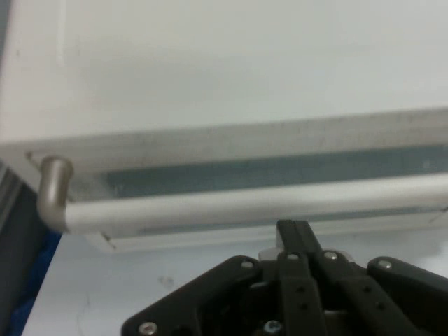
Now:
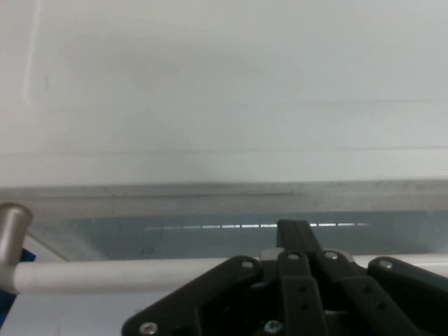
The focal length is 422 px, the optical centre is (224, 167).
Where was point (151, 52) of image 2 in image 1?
[167, 19]
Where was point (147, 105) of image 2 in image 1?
[167, 63]
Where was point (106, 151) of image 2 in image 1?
[135, 104]
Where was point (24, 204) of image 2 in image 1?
[64, 155]
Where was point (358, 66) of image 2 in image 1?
[351, 19]
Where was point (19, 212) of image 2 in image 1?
[62, 163]
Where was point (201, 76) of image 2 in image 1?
[213, 36]
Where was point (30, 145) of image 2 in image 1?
[69, 104]
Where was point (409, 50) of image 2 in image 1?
[395, 2]
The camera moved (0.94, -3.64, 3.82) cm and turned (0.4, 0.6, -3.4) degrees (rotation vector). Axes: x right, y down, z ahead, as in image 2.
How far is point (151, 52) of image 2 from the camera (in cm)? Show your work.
Same point in image 1: (167, 19)
Lens distortion: small
Without the rotation = (167, 19) rotated by (-0.4, -0.6, 3.4) degrees = (171, 19)
Shift in y = 19 − 52 = -33 px
Pixels from centre = 19 − 167 = -148 px
Depth = (focal length × move down − pixels from centre × move ahead) / shift = (422 × (-3.64) − (-148) × 3.82) / (-33) = (-1536.08 − (-565.36)) / (-33) = -970.72 / (-33) = 29.4 cm
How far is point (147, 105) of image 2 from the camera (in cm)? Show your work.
Same point in image 1: (167, 63)
Lens distortion: small
Without the rotation = (167, 63) rotated by (-0.4, -0.6, 3.4) degrees = (169, 63)
Shift in y = 63 − 105 = -42 px
Pixels from centre = 63 − 167 = -104 px
Depth = (focal length × move down − pixels from centre × move ahead) / shift = (422 × (-3.64) − (-104) × 3.82) / (-42) = (-1536.08 − (-397.28)) / (-42) = -1138.8 / (-42) = 27.1 cm
